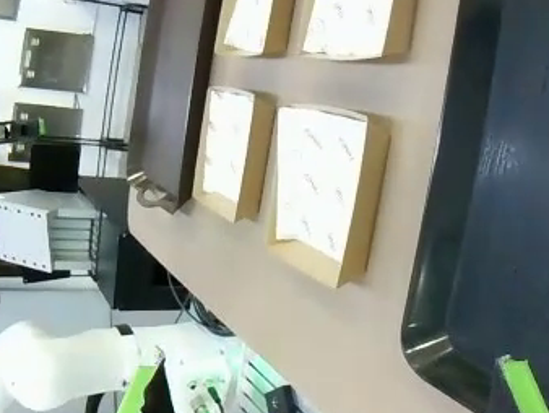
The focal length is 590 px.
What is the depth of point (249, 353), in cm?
93.3
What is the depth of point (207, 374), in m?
0.98
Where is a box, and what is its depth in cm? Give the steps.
Position in the image: (328, 152)
Endpoints: (309, 274), (336, 111)
Size in the image = √((336 - 309)² + (274 - 111)²) = 165 px
Actual size ≈ 14.5 cm
Depth = focal length · actual size / size in the image = 590 · 14.5 / 165 = 51.8 cm
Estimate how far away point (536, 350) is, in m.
0.34
